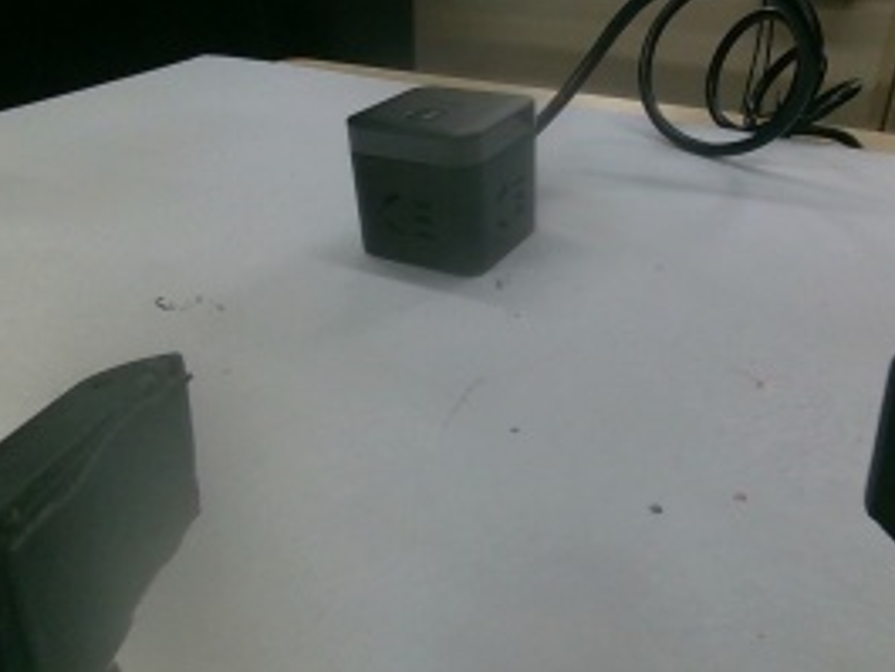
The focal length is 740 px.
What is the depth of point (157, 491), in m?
0.08
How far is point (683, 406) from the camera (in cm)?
21.5
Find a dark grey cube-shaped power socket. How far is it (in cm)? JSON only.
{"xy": [444, 140], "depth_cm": 26.2}
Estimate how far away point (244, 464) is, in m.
0.20
